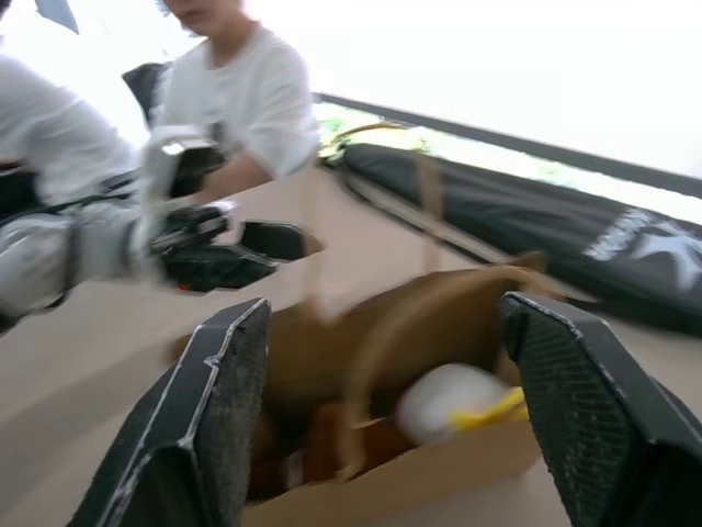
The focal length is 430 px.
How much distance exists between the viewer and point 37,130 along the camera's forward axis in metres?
0.93

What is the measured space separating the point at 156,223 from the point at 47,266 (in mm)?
91

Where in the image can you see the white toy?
[446, 400]

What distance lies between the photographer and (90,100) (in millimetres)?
969

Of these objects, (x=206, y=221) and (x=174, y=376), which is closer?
(x=174, y=376)

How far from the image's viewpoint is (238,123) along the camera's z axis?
976 millimetres

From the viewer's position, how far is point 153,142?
0.981 feet

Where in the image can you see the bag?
(461, 479)

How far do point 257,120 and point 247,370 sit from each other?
943mm

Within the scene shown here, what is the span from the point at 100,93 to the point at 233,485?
3.803 ft

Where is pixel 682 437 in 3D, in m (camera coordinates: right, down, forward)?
(0.045, 0.023, 0.057)

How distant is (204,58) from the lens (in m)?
0.93

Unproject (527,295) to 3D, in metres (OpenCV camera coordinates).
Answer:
(0.040, 0.007, 0.095)

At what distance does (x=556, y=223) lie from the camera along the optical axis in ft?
1.81

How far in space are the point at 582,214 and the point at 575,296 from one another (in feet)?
0.43

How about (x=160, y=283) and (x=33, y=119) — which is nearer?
(x=160, y=283)

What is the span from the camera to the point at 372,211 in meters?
0.67

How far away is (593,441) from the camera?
2.63 inches

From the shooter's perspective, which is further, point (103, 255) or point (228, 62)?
point (228, 62)
